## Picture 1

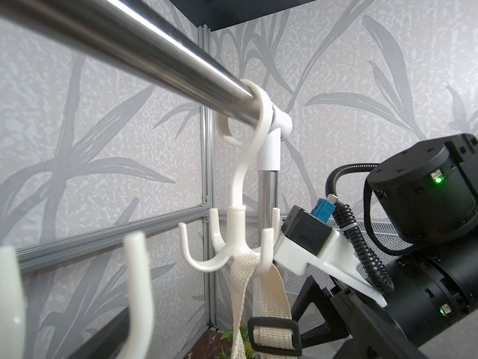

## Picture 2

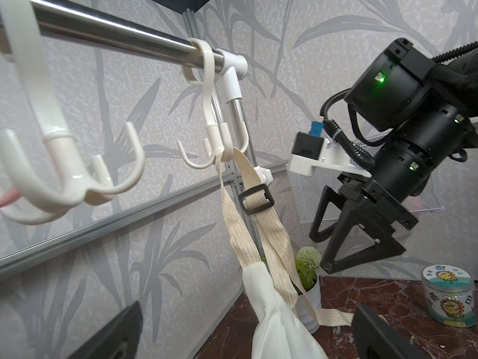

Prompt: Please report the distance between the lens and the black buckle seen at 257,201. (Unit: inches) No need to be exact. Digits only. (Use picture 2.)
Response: 10

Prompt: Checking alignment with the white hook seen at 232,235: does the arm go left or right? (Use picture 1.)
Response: left

